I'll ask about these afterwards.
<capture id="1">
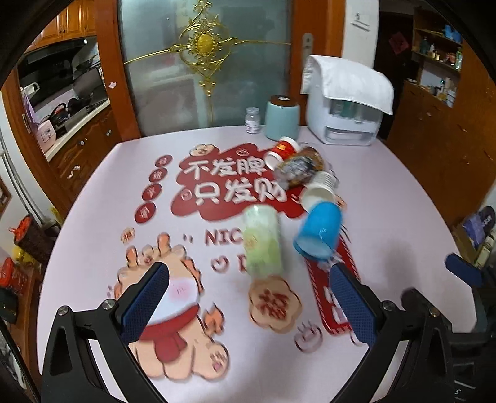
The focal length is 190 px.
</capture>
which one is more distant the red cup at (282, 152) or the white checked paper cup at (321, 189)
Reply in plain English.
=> The red cup sits farther back.
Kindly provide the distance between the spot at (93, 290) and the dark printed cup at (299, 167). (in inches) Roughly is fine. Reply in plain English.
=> Best guess: 20 inches.
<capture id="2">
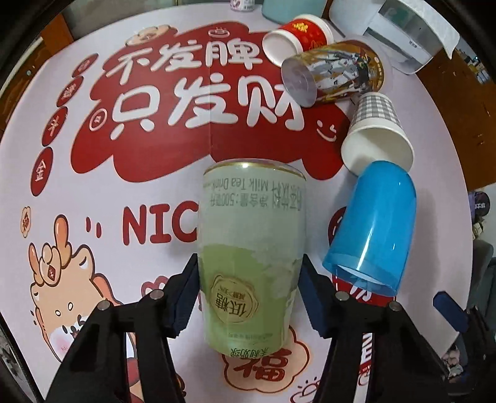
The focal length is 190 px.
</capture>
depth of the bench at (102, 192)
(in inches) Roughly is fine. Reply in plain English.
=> Looks like 5 inches.
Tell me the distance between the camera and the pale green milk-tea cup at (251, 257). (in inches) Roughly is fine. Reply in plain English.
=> Somewhere near 3 inches.
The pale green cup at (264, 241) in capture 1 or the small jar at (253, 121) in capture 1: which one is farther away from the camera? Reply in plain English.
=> The small jar lies farther out.
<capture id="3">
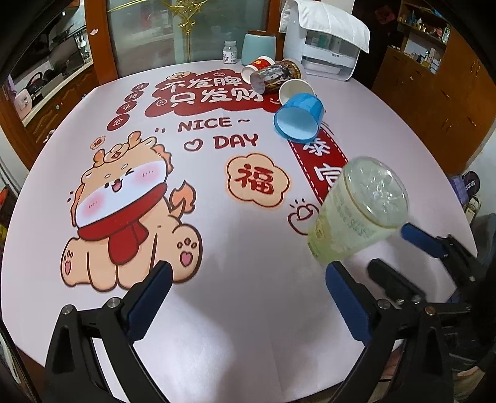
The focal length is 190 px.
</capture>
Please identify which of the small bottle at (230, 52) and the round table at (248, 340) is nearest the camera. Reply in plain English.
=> Should be the round table.
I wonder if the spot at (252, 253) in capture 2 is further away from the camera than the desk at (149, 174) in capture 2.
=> No.
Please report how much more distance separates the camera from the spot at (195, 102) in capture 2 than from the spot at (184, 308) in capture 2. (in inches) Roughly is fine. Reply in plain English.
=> Approximately 3 inches.
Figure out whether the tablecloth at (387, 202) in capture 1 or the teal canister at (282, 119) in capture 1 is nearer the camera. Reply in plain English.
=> Closer: the tablecloth
